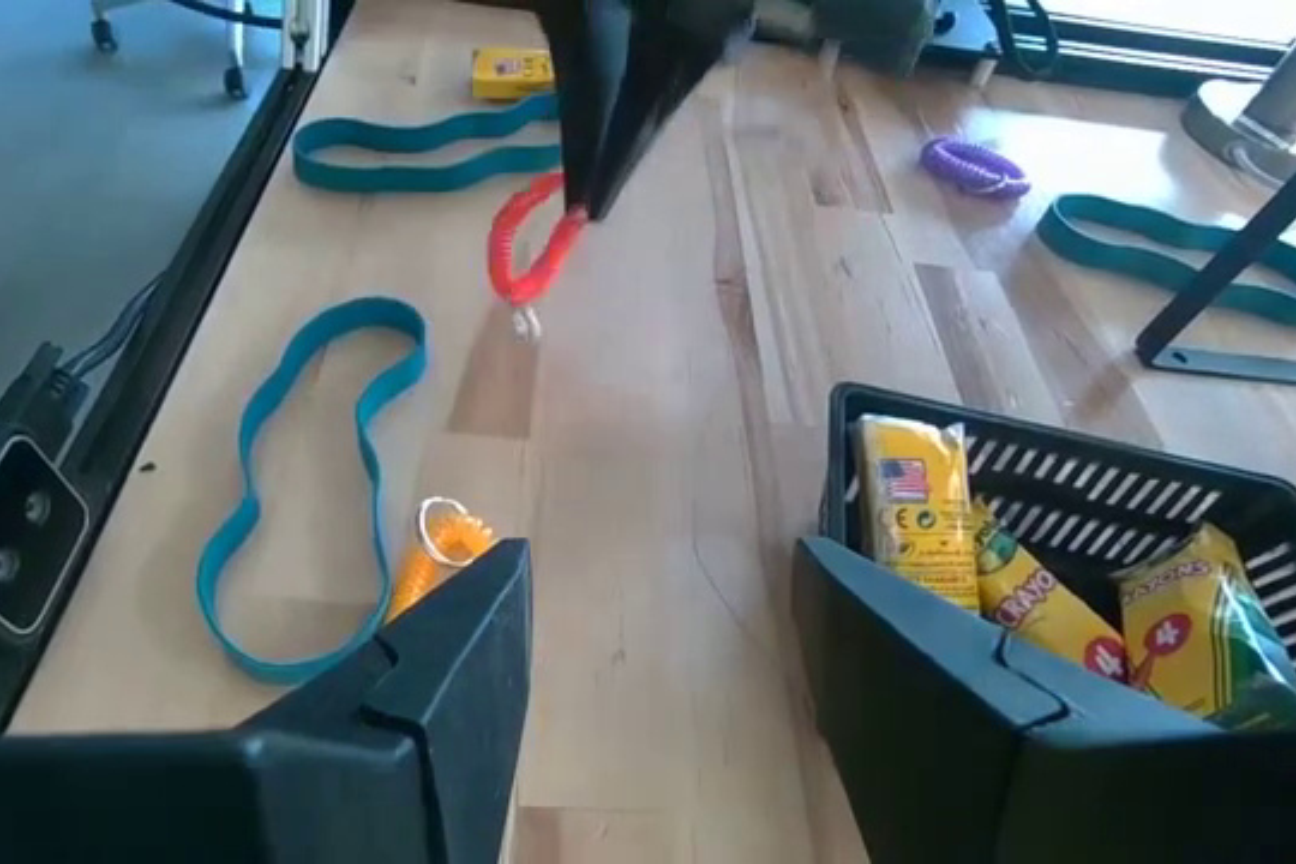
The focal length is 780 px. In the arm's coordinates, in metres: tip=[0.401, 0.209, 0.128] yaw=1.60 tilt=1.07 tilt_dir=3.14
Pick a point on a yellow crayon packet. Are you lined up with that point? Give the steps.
Yellow crayon packet: at (1208, 658)
Where the gripper would land, going straight down: (610, 817)
Error right in the picture ~ 0.154 m
Error up in the picture ~ 0.030 m
Picture right, in the arm's axes = (cos(yaw), sin(yaw)) = (cos(1.60), sin(1.60)) = (-0.029, 1.000)
Picture up, in the arm's axes = (-sin(yaw), cos(yaw)) = (-1.000, -0.029)
Move = error right * picture right + error up * picture up = 0.154 * (-0.029, 1.000) + 0.030 * (-1.000, -0.029) = (-0.034, 0.153) m
New position = tip + move = (0.401, 0.209) + (-0.034, 0.153) = (0.367, 0.362) m
Length of the move = sqrt((-0.034)**2 + 0.153**2) = 0.157 m
Lined up (within 0.02 m)? 0.157 >= 0.02, so no
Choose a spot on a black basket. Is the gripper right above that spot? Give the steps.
Black basket: at (1098, 500)
Where the gripper would land, going straight down: (610, 817)
Error right in the picture ~ 0.164 m
Error up in the picture ~ 0.095 m
Picture right, in the arm's axes = (cos(yaw), sin(yaw)) = (cos(1.60), sin(1.60)) = (-0.029, 1.000)
Picture up, in the arm's axes = (-sin(yaw), cos(yaw)) = (-1.000, -0.029)
Move = error right * picture right + error up * picture up = 0.164 * (-0.029, 1.000) + 0.095 * (-1.000, -0.029) = (-0.100, 0.161) m
New position = tip + move = (0.401, 0.209) + (-0.100, 0.161) = (0.301, 0.370) m
Length of the move = sqrt((-0.100)**2 + 0.161**2) = 0.190 m
Lined up (within 0.02 m)? 0.190 >= 0.02, so no
